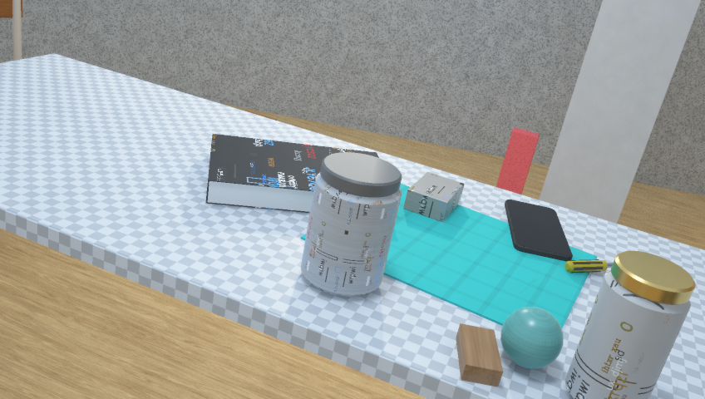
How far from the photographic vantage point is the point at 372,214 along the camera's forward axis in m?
0.647

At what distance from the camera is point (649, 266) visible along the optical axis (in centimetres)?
56.2

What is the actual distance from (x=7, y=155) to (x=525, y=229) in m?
0.672

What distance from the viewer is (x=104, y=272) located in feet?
7.238

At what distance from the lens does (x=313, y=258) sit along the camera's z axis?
0.680 meters

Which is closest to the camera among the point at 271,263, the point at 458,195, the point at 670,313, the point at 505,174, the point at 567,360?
the point at 670,313

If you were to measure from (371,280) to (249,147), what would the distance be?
1.089 feet

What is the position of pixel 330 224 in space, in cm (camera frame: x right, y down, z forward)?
(-2.1, 2.5, 65.6)

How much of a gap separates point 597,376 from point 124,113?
0.799 m

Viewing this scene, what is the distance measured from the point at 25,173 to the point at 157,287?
0.264 m

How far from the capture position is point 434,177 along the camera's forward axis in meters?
0.959

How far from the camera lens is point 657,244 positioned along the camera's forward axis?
965 millimetres

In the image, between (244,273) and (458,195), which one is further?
(458,195)

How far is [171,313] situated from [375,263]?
5.023 feet

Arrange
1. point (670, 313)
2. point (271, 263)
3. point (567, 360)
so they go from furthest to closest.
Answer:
point (271, 263), point (567, 360), point (670, 313)

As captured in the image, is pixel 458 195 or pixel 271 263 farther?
pixel 458 195

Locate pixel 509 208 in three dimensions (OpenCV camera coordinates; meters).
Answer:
(0.222, 0.012, 0.962)

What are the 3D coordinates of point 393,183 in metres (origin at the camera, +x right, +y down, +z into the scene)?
(0.039, -0.016, 0.651)

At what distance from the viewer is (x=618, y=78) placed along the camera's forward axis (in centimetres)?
275.0

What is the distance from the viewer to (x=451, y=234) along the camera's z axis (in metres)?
0.867

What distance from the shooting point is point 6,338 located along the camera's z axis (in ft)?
6.023

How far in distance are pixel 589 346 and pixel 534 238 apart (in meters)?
0.312
